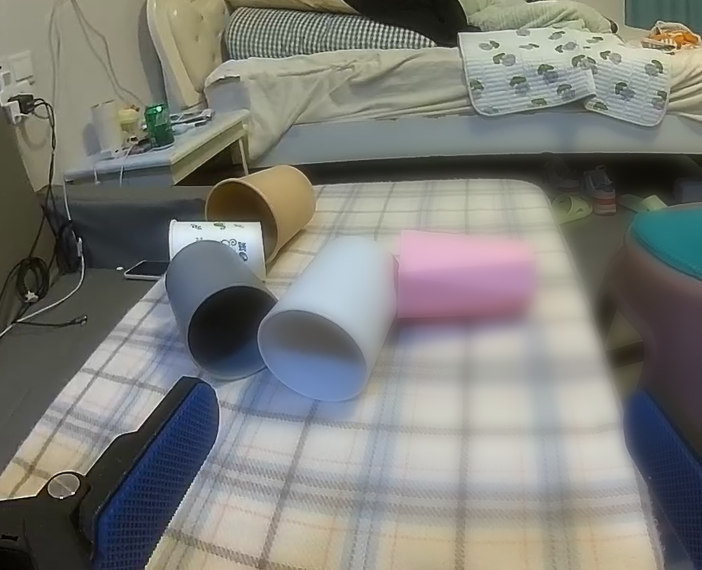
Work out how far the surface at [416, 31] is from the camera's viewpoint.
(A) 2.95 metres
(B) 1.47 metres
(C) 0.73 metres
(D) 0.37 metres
B
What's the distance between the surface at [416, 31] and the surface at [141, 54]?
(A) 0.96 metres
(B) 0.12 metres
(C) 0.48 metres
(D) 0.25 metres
A
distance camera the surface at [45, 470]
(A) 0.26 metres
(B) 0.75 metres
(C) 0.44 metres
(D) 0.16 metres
A
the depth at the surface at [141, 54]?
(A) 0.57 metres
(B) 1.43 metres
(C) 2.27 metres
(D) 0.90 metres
B
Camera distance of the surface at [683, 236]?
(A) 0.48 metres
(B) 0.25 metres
A
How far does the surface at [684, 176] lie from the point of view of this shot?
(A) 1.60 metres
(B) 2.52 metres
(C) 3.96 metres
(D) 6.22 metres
A
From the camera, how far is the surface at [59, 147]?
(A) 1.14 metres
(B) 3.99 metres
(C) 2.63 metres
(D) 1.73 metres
A
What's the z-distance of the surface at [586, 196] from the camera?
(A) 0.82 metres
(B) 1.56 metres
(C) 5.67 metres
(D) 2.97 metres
B
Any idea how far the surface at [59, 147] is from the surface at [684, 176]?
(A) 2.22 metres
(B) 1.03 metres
A
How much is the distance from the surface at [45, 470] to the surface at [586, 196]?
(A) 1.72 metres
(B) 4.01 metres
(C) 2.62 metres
A
